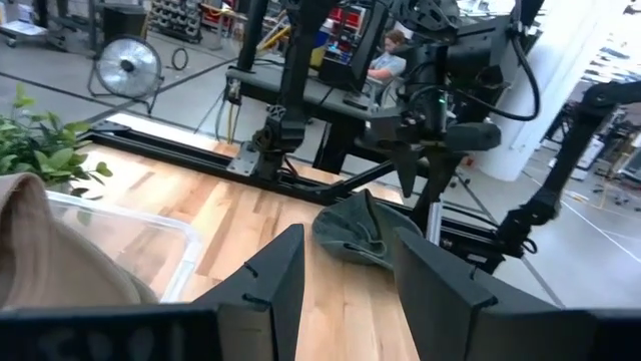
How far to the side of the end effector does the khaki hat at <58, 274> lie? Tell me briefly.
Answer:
23.8 cm left, roughly.
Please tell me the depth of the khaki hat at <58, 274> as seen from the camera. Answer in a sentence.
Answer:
The depth is 27.5 cm.
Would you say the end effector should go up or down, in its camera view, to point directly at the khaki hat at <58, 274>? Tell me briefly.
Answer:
Down, as the camera sees it.
